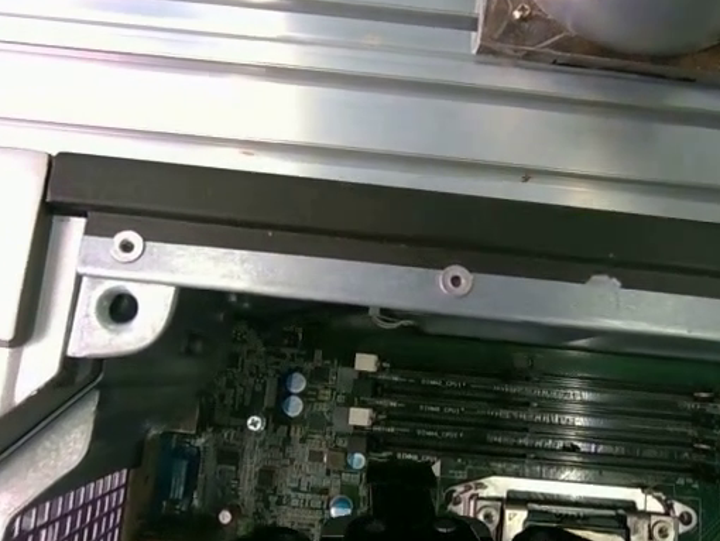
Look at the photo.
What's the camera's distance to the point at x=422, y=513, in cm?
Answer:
approx. 12.2 centimeters
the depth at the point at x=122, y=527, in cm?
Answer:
approx. 18.6 centimeters
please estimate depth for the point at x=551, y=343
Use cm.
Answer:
approx. 23.4 centimeters
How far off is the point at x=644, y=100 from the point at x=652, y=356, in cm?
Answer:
approx. 13.6 centimeters
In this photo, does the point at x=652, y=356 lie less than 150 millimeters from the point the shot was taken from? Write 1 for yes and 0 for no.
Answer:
0
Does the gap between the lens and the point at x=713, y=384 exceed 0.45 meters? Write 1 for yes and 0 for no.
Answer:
0
